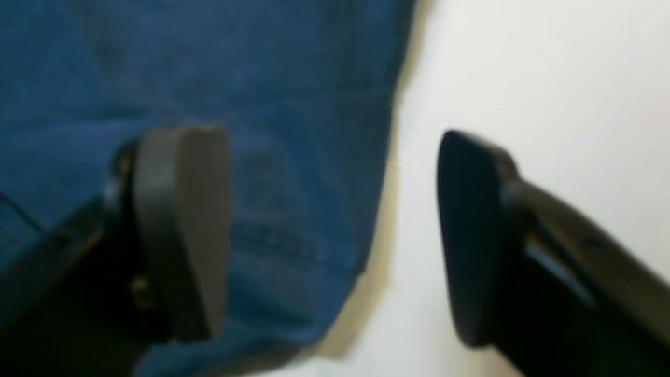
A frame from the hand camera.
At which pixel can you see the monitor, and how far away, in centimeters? I can't answer that: there isn't a monitor in the photo.
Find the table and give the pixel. 667,55
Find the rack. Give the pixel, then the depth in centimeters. There isn't a rack in this view.
